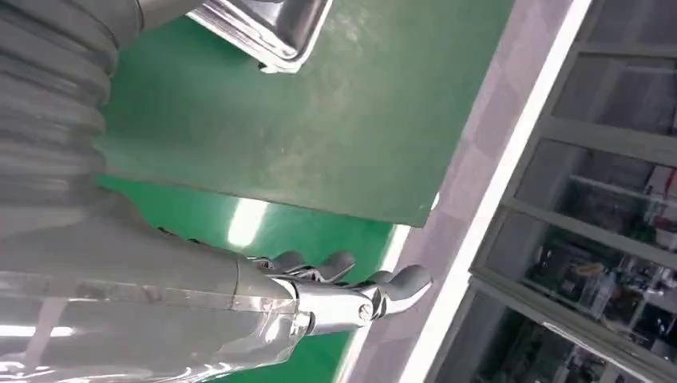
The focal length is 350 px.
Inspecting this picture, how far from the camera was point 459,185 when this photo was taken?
83.46 inches

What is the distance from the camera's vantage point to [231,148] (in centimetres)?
32.9

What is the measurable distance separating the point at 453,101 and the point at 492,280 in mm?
2225

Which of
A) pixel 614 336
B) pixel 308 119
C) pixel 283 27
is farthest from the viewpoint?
pixel 614 336

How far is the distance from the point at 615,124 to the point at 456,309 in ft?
5.349

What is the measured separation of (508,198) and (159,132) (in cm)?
252.4

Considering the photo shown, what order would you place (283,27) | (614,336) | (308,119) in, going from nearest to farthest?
(283,27) < (308,119) < (614,336)

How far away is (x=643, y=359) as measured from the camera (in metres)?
1.916

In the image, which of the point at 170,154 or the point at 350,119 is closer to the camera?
the point at 170,154

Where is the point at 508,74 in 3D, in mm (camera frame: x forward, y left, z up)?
(2035, -1005, 706)

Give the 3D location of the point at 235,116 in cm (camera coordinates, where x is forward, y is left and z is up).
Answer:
(32.1, 9.7, 7.2)

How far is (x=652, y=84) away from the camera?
2.120 m

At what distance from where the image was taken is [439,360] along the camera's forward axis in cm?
251.8

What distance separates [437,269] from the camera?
7.645 feet

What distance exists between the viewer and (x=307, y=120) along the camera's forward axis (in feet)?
1.237

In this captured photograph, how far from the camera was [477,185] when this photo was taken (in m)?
2.280

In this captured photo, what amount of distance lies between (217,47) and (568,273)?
266.2 cm

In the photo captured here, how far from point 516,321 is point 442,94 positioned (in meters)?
2.483

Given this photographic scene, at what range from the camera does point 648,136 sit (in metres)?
2.039

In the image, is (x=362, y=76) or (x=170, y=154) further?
(x=362, y=76)

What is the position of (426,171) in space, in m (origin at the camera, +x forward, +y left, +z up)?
(0.574, -0.145, 0.036)

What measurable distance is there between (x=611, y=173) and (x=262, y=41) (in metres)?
2.674

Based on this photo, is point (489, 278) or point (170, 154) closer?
point (170, 154)
